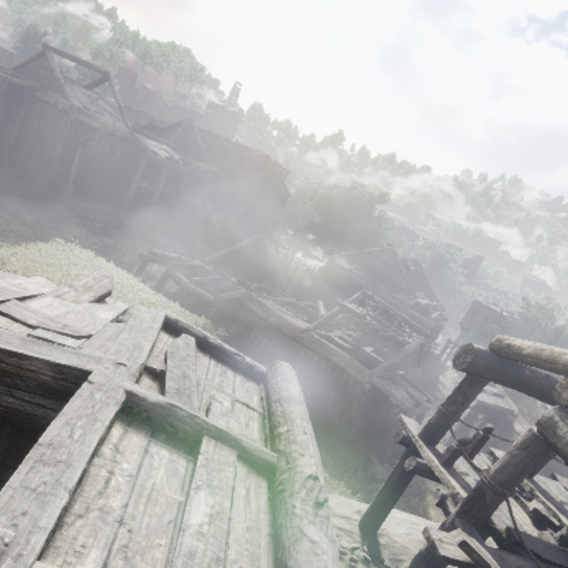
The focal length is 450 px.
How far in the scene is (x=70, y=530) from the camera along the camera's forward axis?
292 centimetres

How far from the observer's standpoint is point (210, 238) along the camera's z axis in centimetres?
4373

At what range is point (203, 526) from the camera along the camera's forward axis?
354cm

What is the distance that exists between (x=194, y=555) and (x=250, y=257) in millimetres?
30890

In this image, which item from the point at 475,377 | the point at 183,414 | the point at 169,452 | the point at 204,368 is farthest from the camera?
the point at 475,377

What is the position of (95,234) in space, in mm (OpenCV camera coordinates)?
(-12707, -3247, 31263)

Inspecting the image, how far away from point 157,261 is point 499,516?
26220mm

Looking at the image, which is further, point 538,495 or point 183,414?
point 538,495

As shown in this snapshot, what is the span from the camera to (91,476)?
11.2 feet

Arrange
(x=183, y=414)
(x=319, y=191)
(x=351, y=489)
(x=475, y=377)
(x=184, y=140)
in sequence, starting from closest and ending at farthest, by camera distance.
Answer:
(x=183, y=414), (x=475, y=377), (x=351, y=489), (x=184, y=140), (x=319, y=191)

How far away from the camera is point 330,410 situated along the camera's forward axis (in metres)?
23.4

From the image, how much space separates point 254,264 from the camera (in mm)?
34599

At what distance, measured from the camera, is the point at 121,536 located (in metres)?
3.13

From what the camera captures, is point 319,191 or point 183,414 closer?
point 183,414

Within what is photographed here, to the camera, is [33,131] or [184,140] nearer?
[33,131]

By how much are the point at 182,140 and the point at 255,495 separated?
45508 millimetres

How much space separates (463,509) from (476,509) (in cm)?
20

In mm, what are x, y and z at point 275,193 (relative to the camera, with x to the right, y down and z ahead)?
(-974, -10967, 56637)

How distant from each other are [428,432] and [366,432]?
54.8ft

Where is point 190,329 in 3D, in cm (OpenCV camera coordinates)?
(-136, 68, 663)

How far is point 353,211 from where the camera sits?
54.4 metres

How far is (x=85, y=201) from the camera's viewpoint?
34.3 m

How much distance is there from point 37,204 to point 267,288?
16.6 m
